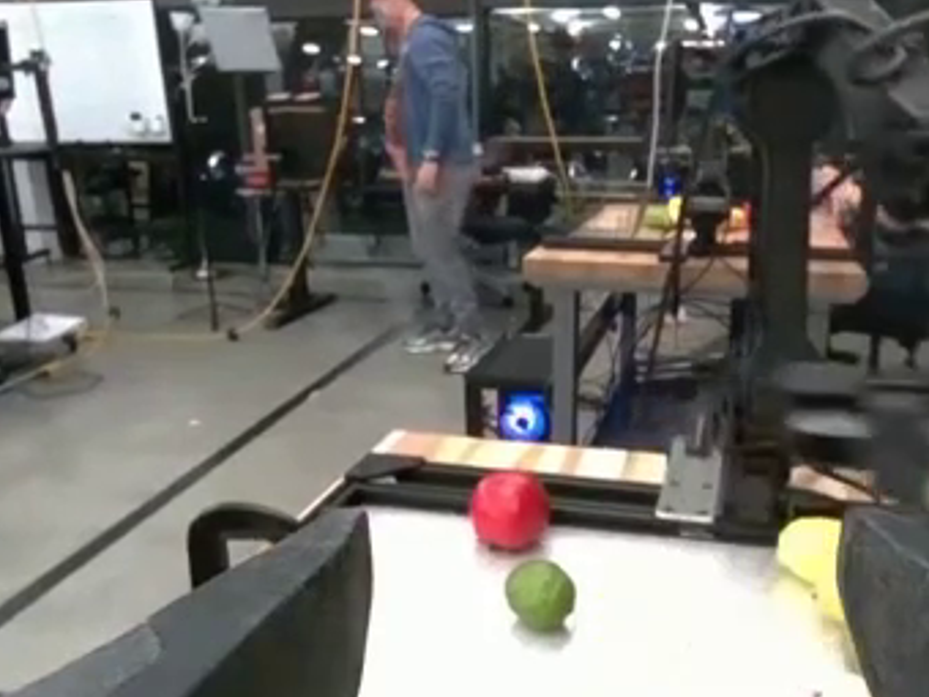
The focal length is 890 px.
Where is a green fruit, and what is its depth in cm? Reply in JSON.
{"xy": [536, 583], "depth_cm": 63.8}
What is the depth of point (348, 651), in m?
0.095
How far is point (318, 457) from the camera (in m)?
3.084
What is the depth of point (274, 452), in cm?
313.7
